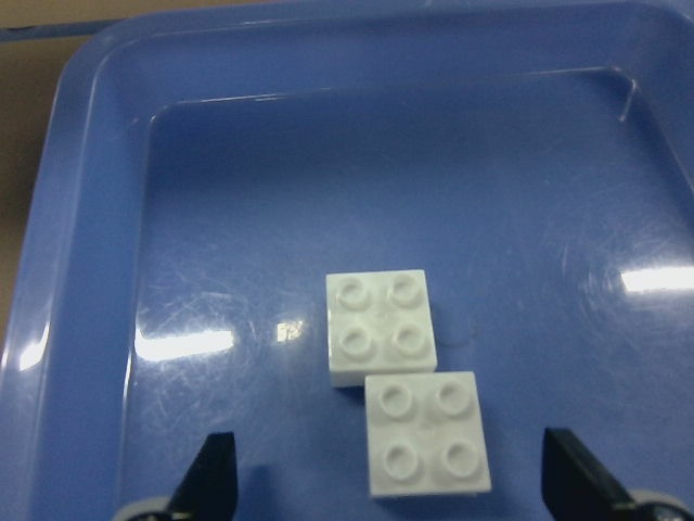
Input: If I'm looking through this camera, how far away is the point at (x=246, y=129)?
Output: Looking through the camera, the point at (x=246, y=129) is about 21.8cm away.
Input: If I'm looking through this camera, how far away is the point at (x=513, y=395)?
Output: Looking through the camera, the point at (x=513, y=395) is about 16.3cm away.
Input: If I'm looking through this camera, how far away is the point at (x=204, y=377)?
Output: Looking through the camera, the point at (x=204, y=377) is about 16.6cm away.
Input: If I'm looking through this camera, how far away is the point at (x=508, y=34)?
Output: Looking through the camera, the point at (x=508, y=34) is about 21.9cm away.
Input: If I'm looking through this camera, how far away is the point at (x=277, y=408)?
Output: Looking through the camera, the point at (x=277, y=408) is about 16.2cm away.
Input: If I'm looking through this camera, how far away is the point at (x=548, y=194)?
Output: Looking through the camera, the point at (x=548, y=194) is about 20.0cm away.
